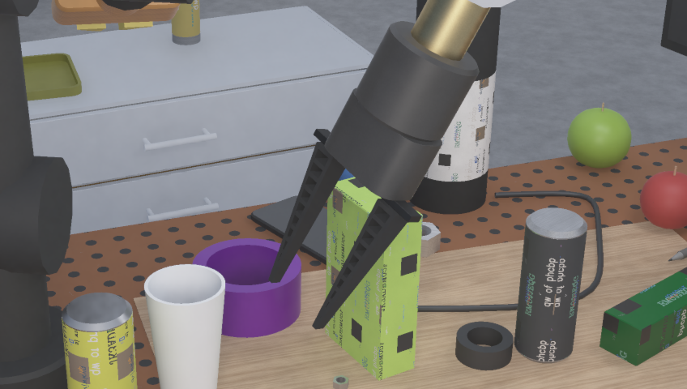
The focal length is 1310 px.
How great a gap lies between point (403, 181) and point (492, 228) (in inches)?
19.38

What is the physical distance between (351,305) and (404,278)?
6.8 cm

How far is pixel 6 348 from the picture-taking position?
109.0cm

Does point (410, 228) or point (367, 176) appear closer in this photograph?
point (367, 176)

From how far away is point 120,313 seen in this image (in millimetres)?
982

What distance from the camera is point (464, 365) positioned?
3.823ft

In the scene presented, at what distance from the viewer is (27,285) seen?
3.528 ft

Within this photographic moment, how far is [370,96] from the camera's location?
0.908m

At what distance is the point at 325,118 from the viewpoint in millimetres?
2241

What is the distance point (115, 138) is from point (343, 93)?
402 mm

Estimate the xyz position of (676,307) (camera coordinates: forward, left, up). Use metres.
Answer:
(1.186, -0.303, -0.103)

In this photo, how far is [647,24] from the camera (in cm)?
442.9

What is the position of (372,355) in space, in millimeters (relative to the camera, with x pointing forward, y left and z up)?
(1139, -25, -140)

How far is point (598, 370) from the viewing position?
116.2 cm

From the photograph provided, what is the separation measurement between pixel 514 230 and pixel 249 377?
388mm

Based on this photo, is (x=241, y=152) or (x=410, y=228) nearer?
(x=410, y=228)

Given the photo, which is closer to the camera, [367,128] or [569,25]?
[367,128]
